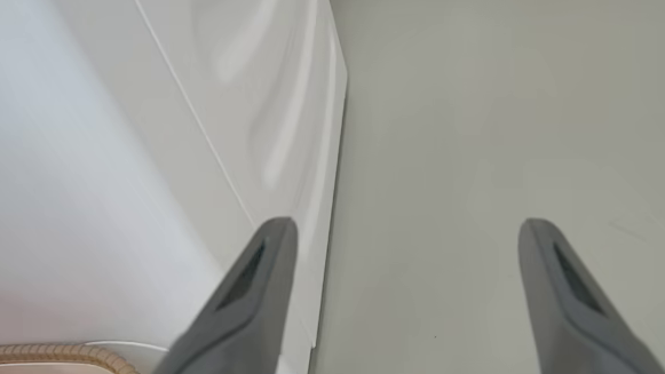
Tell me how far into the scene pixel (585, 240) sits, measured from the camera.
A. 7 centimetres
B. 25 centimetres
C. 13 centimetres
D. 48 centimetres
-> D
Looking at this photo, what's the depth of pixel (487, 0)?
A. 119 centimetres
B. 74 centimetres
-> B
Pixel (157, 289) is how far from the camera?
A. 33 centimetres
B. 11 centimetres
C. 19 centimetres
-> A
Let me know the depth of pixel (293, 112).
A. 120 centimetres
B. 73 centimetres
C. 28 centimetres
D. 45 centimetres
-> D
